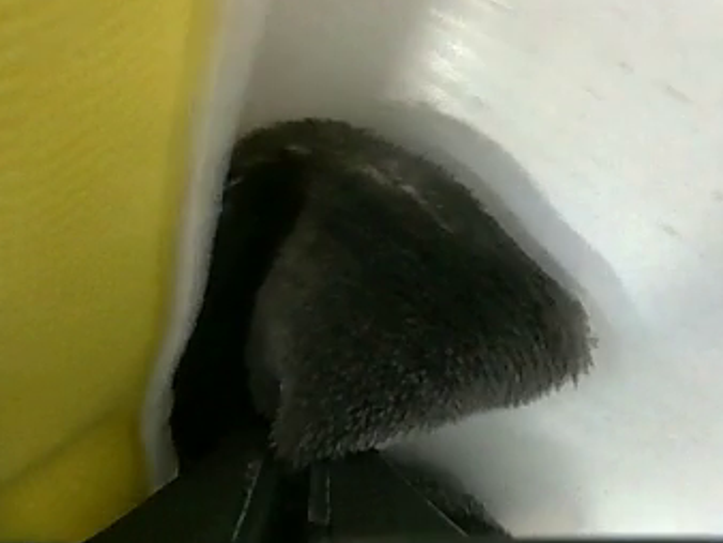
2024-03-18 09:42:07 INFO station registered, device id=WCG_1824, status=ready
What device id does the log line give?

The device id in the log line is WCG_1824.

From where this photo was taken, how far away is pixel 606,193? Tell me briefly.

Approximately 105 millimeters.

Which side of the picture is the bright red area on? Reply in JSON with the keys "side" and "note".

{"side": "left", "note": "The brightly coloured area is yellow, not red."}

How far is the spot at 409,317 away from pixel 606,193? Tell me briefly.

~32 millimeters

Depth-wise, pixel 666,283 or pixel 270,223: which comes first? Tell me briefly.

Going with pixel 666,283.

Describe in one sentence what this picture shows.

A dark, fuzzy piece of material sits against a pale surface, with a yellow area along the left and dark gripper tips at the bottom edge.

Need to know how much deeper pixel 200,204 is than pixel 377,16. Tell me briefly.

It's 24 millimeters farther away.

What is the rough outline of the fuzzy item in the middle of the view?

Roughly triangular, with rounded corners

